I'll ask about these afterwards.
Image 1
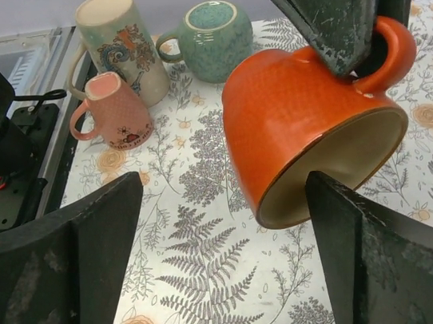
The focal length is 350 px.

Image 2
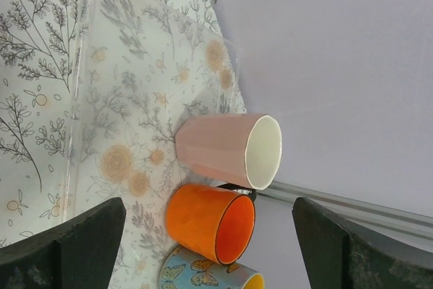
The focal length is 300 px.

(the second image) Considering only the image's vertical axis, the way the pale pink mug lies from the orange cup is up.
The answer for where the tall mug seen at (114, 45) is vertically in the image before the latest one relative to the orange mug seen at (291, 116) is up.
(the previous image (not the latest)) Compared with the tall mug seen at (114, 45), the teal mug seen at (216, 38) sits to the right in the photo.
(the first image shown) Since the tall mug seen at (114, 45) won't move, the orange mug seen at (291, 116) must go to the left in the image to meet it.
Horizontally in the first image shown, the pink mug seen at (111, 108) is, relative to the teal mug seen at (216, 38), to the left.
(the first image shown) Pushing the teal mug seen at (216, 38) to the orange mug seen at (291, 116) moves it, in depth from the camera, closer
